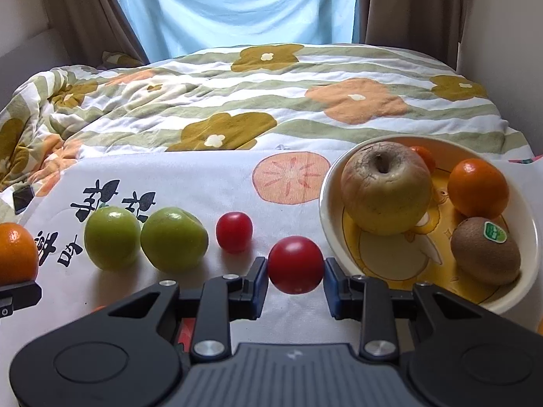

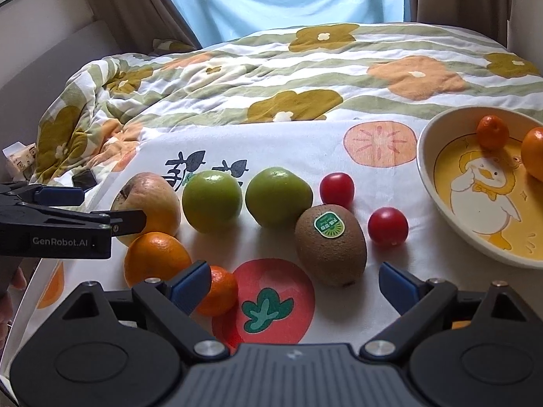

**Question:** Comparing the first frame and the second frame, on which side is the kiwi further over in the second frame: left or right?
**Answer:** Left

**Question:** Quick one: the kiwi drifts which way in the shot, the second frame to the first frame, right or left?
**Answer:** Right

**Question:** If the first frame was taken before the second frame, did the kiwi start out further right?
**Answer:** Yes

